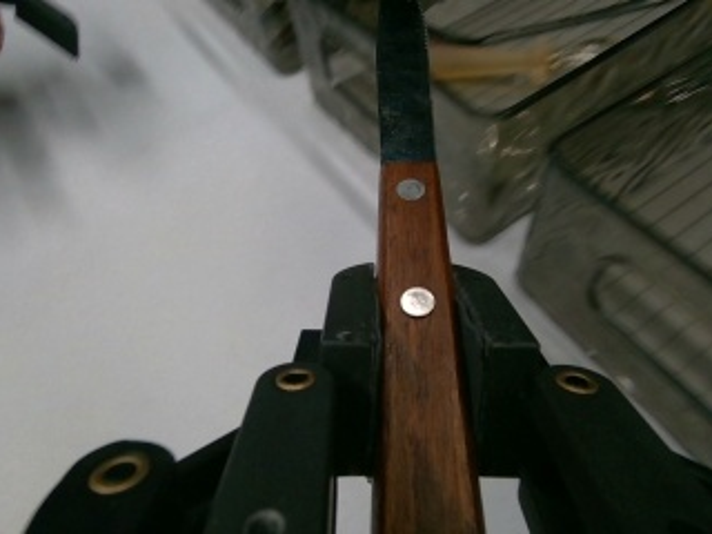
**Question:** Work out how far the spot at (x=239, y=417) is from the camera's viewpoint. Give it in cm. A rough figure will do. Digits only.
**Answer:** 19

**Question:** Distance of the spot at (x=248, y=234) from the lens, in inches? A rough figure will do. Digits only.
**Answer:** 10

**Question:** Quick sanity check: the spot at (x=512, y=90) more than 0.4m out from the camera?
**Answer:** no

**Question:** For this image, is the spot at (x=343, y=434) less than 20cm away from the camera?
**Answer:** yes

